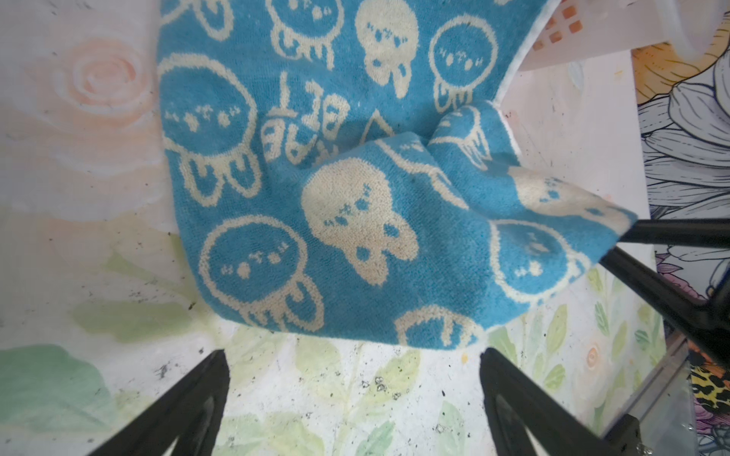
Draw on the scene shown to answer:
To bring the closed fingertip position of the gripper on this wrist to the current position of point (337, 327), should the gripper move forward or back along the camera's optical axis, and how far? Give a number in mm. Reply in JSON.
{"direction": "forward", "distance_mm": 30}

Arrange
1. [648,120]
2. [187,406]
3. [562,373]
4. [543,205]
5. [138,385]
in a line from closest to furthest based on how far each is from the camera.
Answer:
[187,406] < [138,385] < [543,205] < [562,373] < [648,120]

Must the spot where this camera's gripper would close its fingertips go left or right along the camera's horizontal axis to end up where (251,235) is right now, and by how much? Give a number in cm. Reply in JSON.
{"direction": "left", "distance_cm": 5.2}

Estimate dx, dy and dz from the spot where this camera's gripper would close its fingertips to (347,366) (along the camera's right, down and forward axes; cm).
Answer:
(-0.5, 3.7, 7.2)

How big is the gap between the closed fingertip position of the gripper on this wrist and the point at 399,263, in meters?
0.05

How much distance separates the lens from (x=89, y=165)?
0.380 ft

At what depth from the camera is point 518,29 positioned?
17.1cm

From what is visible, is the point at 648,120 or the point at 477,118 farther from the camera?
the point at 648,120

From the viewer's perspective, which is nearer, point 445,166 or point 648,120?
point 445,166

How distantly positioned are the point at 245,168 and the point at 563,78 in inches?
13.31

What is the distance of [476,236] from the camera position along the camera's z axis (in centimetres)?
12.0

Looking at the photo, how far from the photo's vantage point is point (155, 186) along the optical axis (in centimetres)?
12.6

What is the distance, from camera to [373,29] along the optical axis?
6.95 inches

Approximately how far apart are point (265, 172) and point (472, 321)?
0.12 meters

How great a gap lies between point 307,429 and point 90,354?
0.379ft

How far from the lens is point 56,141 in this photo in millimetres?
111

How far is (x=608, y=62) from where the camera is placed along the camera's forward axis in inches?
12.64

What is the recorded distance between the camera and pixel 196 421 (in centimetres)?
7.9

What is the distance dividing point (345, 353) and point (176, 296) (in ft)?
0.33

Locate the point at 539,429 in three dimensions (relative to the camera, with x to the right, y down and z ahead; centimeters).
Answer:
(4.9, 5.2, 6.8)

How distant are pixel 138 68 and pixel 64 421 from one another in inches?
5.98

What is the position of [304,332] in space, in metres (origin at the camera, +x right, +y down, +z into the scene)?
(-0.025, 0.052, 0.126)

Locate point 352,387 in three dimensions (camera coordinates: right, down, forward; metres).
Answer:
(-0.002, 0.102, 0.167)

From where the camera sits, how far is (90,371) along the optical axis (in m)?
0.11

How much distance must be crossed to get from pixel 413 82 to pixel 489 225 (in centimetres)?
11.8

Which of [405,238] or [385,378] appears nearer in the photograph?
[405,238]

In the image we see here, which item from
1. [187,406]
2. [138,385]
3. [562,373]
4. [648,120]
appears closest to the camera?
[187,406]
